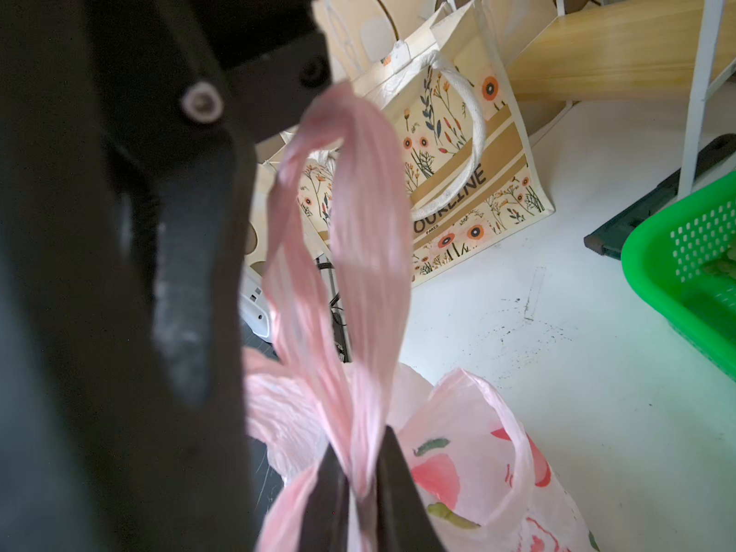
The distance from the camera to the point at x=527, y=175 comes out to 48.5 cm.
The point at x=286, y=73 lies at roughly 7.0 cm from the camera.
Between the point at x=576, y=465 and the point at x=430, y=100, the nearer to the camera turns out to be the point at x=576, y=465.
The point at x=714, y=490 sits 26.0 cm from the camera.
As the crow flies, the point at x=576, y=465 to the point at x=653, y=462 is 6.0 cm.
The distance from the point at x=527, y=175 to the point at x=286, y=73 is 50.4 cm.
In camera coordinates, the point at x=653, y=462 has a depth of 28.7 cm.
